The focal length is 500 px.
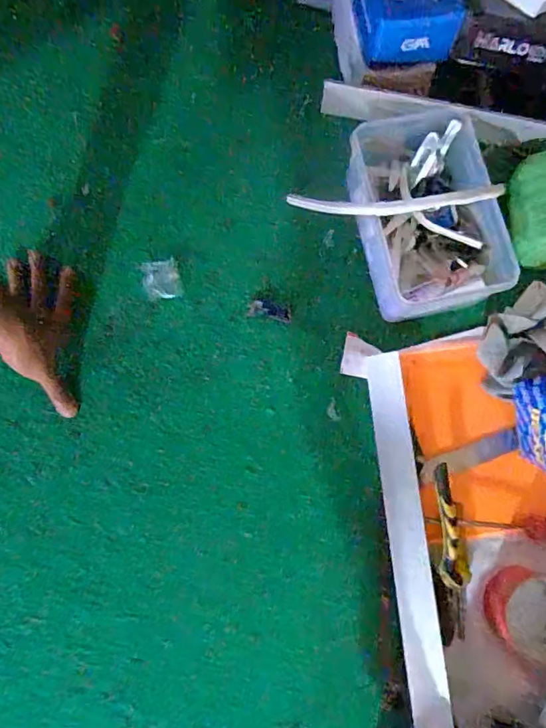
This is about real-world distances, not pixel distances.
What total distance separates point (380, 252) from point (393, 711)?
51.7 cm

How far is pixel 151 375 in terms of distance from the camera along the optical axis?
2.047 feet

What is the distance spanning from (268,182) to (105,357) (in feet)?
1.029

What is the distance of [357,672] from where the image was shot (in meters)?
0.553

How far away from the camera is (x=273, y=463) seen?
1.977ft

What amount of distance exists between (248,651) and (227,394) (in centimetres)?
29.6

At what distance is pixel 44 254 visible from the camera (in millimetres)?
641

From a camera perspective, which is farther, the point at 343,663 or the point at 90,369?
the point at 90,369

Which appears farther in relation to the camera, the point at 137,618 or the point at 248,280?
the point at 248,280

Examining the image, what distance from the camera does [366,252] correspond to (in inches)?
24.37

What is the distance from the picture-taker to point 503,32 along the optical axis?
1.951 ft

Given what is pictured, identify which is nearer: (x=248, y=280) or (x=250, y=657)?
(x=250, y=657)

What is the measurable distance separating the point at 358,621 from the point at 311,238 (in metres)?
0.471

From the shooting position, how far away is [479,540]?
588mm

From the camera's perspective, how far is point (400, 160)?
63.8cm

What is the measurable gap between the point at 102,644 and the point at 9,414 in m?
0.287

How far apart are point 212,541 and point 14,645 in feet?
0.794

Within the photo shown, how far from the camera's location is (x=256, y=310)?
25.03 inches

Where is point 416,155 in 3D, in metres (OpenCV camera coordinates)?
(0.181, -0.264, 0.627)

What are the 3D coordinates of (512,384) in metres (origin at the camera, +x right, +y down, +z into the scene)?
(0.284, 0.025, 0.590)

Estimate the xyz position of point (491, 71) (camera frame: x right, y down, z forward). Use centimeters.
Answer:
(27.9, -37.4, 63.6)
